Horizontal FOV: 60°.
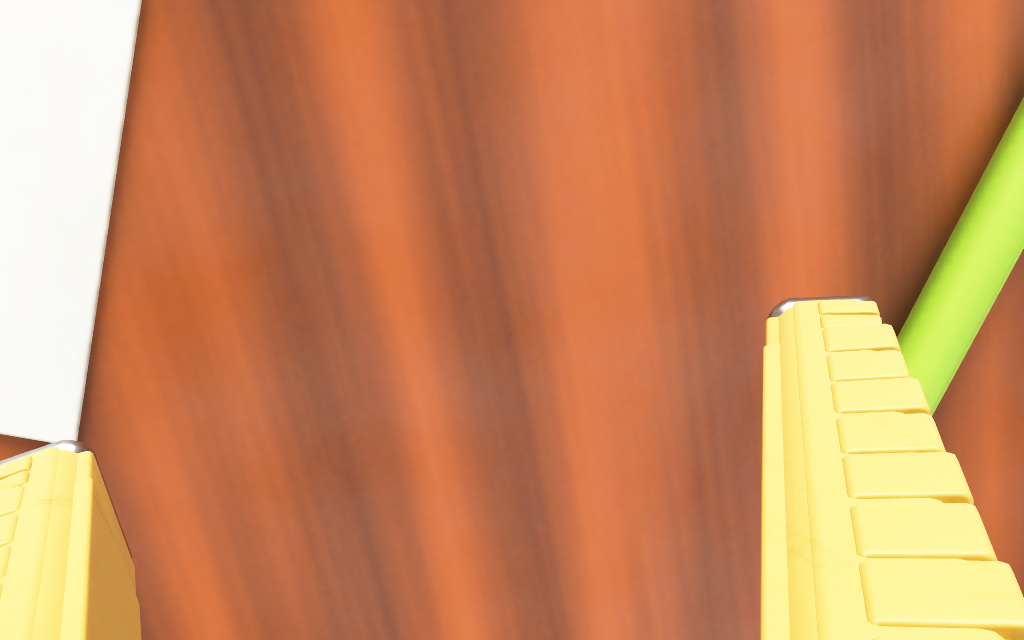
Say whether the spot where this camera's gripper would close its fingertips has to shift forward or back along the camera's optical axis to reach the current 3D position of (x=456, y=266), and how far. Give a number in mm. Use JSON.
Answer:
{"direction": "forward", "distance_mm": 43}

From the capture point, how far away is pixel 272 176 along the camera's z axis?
7.82 inches

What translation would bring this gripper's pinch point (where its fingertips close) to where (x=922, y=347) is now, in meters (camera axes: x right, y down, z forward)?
(0.113, -0.015, 0.051)

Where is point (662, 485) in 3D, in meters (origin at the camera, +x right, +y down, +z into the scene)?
(0.040, 0.043, 0.233)

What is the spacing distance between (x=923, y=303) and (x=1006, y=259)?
0.068ft

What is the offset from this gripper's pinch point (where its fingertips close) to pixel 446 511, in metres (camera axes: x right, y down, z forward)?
(-0.004, 0.027, 0.061)

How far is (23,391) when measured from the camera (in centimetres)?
20.2

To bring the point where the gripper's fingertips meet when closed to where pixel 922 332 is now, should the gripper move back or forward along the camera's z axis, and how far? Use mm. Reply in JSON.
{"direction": "forward", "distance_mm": 51}

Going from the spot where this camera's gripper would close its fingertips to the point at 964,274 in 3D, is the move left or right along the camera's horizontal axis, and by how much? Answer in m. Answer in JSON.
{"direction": "right", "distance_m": 0.121}

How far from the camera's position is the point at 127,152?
193mm

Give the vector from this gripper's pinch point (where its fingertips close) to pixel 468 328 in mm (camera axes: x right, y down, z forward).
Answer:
(2, -20, 48)

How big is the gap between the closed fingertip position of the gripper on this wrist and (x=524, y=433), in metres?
0.06

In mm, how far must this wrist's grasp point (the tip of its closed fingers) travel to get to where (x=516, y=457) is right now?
62

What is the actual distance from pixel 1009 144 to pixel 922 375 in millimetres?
58

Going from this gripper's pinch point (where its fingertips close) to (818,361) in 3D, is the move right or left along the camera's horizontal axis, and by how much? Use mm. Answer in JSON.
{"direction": "right", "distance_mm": 58}

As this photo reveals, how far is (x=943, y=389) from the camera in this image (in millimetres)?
220

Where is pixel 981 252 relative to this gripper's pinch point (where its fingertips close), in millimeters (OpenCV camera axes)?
(124, -38, 44)

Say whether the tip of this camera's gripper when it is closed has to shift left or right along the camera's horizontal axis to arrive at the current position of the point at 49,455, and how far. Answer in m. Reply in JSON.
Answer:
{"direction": "left", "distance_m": 0.066}

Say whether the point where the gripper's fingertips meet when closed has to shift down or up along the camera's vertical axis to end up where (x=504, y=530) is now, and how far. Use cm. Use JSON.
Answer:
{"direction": "down", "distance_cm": 3.3}

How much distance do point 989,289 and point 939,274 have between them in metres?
0.01
